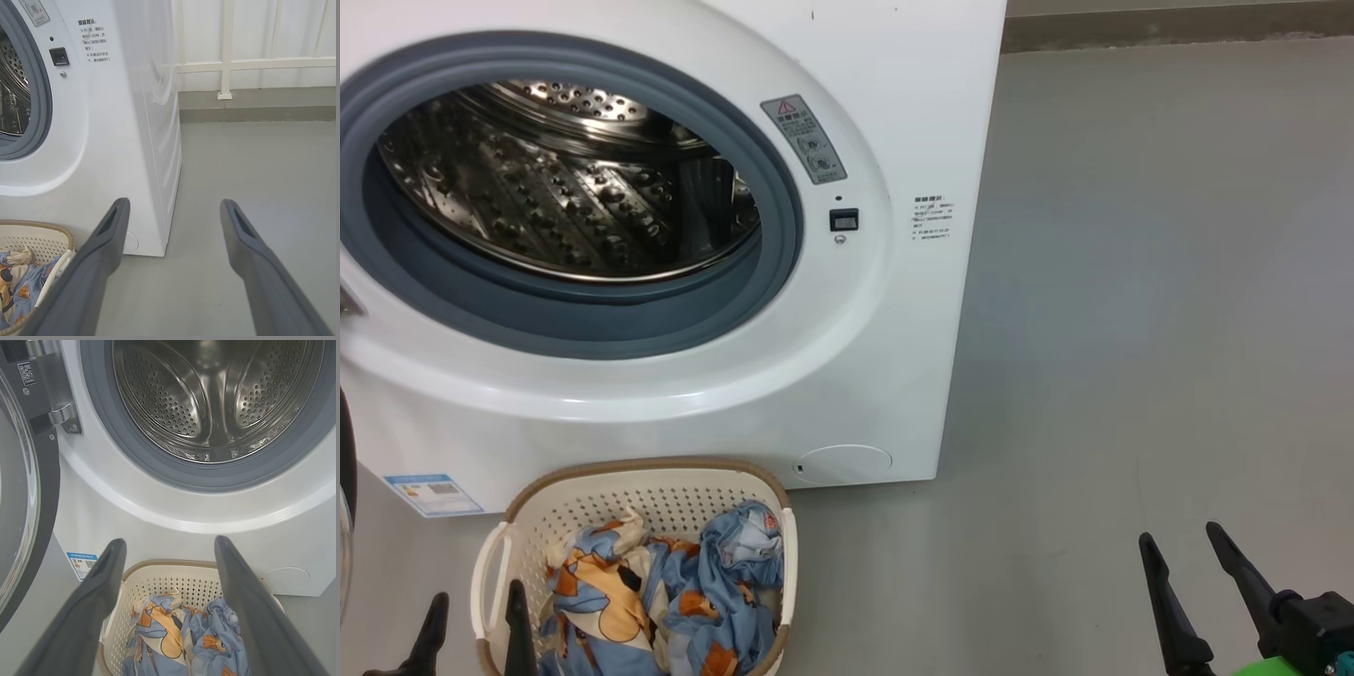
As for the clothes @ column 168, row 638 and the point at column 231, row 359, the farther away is the point at column 231, row 359.
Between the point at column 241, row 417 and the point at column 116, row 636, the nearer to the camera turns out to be the point at column 116, row 636.
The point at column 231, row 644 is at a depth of 38 centimetres.
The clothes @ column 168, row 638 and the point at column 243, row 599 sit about 38 centimetres from each other.
